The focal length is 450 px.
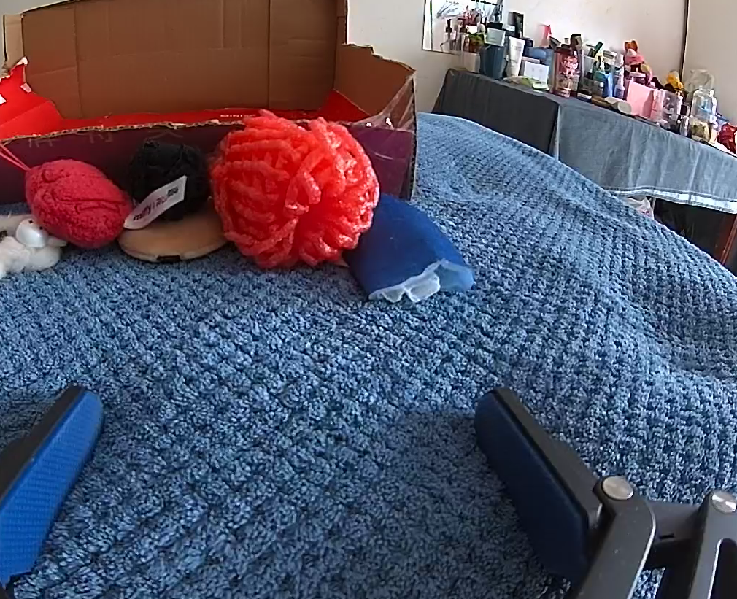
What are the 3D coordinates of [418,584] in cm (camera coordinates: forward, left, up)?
(7.3, -1.2, -5.4)

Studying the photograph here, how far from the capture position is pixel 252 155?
15.0 cm

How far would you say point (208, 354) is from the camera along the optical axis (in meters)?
0.120

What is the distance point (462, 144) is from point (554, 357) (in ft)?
0.964

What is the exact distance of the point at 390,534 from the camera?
0.268ft

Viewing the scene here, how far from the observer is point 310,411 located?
0.108 meters

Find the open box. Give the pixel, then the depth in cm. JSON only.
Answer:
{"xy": [187, 50], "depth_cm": 37.5}

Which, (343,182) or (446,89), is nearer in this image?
(343,182)

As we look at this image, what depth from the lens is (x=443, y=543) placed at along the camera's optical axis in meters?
0.081

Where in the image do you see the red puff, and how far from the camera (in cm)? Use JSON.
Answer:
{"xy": [292, 189], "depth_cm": 14.1}

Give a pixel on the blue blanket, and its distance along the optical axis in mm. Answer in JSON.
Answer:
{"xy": [289, 357], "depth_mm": 125}

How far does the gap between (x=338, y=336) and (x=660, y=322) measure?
14.3cm

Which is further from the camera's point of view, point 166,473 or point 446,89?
point 446,89

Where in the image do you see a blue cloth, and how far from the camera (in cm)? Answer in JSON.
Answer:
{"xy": [406, 251], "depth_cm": 16.2}

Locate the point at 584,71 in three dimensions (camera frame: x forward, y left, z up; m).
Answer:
(1.298, -0.795, 0.762)

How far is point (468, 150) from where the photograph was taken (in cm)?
36.9

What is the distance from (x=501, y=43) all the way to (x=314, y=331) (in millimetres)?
1447

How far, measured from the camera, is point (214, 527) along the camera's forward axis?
76 mm

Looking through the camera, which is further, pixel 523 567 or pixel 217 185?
pixel 217 185

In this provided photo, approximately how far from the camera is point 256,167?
14.6cm

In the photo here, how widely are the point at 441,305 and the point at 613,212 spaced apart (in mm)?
220
